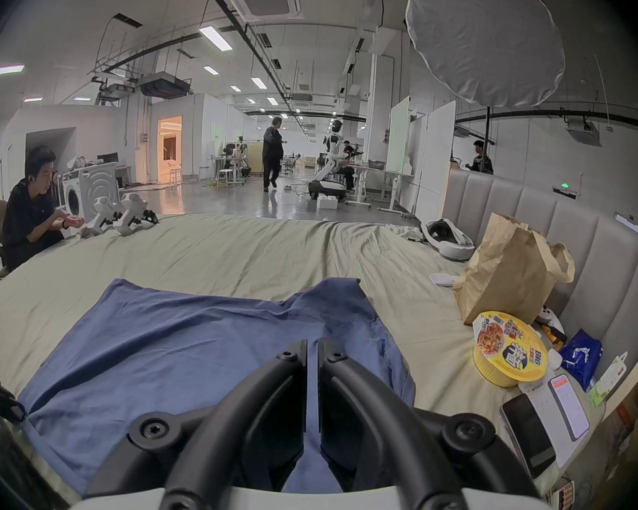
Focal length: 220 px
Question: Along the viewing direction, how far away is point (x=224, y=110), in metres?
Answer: 5.844m.

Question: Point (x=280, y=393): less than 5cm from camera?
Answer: No.

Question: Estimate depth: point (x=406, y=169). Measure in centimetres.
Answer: 338.2cm.

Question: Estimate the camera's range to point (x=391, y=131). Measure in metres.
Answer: 3.817m.

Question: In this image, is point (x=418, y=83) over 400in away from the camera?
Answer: No.

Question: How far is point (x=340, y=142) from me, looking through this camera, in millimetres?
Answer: 3627mm.

